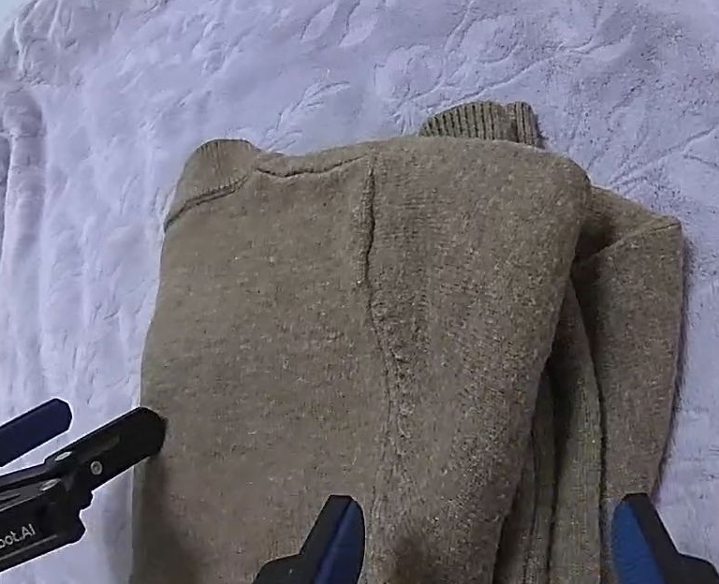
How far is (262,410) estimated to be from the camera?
0.197 metres

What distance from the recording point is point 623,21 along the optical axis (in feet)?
0.636

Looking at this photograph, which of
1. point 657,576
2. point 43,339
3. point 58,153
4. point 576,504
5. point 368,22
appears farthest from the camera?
point 58,153

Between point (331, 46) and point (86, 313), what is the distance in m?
0.241

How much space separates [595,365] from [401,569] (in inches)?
3.04

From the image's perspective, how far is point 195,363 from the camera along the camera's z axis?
0.219 meters

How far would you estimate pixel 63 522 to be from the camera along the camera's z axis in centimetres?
17.1

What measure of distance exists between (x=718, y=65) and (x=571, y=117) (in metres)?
0.058

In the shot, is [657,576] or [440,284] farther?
[440,284]

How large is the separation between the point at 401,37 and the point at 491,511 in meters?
0.222

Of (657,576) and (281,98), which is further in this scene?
(281,98)

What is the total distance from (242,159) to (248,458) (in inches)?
5.23

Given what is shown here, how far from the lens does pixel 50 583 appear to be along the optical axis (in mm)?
347

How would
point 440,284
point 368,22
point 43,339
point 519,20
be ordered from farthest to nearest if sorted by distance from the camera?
1. point 43,339
2. point 368,22
3. point 519,20
4. point 440,284

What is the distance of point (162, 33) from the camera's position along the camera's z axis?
460 mm

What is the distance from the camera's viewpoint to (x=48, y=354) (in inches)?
16.17

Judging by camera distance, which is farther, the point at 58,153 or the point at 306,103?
the point at 58,153

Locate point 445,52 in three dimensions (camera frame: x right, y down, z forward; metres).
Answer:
(0.034, -0.108, 0.242)

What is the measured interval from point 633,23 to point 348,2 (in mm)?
167

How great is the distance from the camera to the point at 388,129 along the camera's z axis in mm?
246

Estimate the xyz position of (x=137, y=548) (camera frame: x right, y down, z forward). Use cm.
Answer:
(-10.2, 10.5, 22.0)

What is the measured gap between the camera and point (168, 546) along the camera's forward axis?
0.207 m

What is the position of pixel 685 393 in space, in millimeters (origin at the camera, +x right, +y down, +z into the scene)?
(92, 28, 143)
